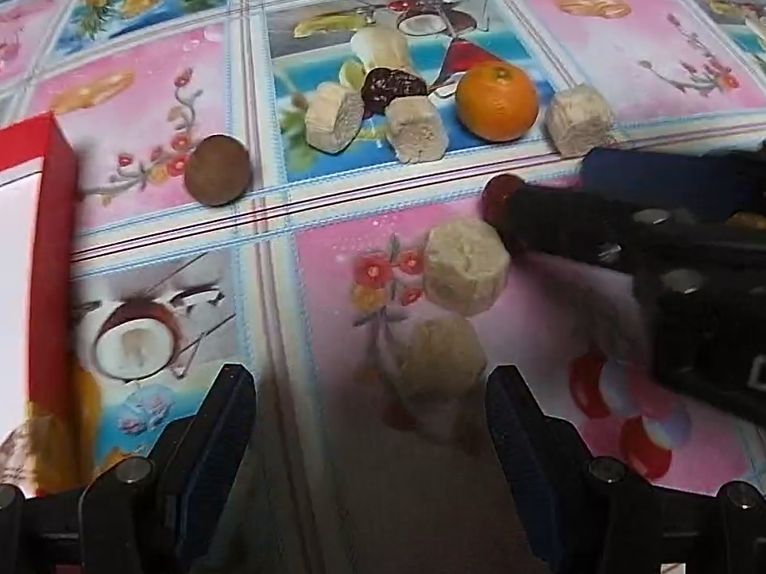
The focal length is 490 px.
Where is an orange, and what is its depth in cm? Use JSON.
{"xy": [497, 102], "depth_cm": 16.8}
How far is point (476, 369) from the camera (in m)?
0.125
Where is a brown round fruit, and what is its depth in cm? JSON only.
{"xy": [218, 170], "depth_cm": 16.2}
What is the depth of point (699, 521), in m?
0.061
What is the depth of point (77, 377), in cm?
13.9
